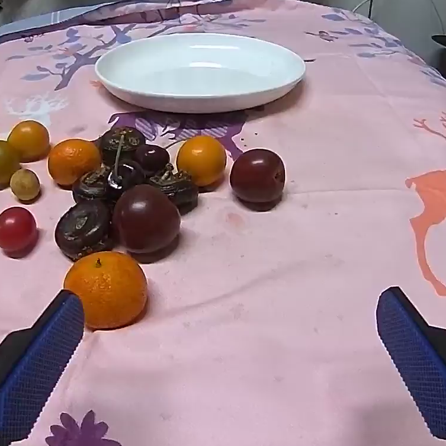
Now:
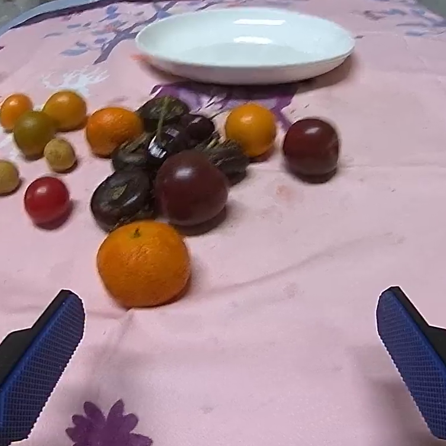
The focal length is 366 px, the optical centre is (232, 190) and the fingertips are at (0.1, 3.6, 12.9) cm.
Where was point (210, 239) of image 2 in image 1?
[164, 265]
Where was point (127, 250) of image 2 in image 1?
[90, 278]
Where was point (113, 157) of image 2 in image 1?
[74, 188]
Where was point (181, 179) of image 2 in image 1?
[137, 211]
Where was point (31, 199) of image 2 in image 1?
[1, 229]
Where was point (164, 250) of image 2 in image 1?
[123, 278]
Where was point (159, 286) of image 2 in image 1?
[118, 311]
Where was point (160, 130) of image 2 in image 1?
[117, 161]
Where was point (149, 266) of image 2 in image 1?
[110, 292]
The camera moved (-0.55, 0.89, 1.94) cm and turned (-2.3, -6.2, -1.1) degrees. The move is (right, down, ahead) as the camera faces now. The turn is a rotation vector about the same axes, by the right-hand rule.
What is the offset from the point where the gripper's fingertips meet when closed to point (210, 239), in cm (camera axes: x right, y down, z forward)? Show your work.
Same point in image 1: (164, 265)
Lens distortion: small
Without the rotation = (164, 265) rotated by (2.3, 6.2, 1.1) degrees = (203, 248)
Shift in y = 248 - 239 = 9 px, too small to triangulate
Depth: about 19.8 cm
Right of the camera = (x - centre x) * depth / focal length = (210 - 232) * 19.8 / 366 = -1.2 cm
Down from the camera = (y - centre y) * depth / focal length = (239 - 190) * 19.8 / 366 = 2.7 cm
From the fingertips = (right, down, depth) - fingertips = (-1.2, 2.7, 19.8) - (0.1, 3.6, 12.9) = (-1.3, -0.9, 6.9) cm
Would the fingertips close on that exact spot? no
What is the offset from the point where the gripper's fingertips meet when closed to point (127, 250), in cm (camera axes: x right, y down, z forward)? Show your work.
Same point in image 1: (90, 278)
Lens distortion: too large to triangulate
Depth: about 15.3 cm
Right of the camera: about -4.6 cm
Down from the camera: about 2.6 cm
From the fingertips = (right, down, depth) - fingertips = (-4.6, 2.6, 15.3) - (0.1, 3.6, 12.9) = (-4.7, -1.0, 2.4) cm
Would the fingertips close on that exact spot? no
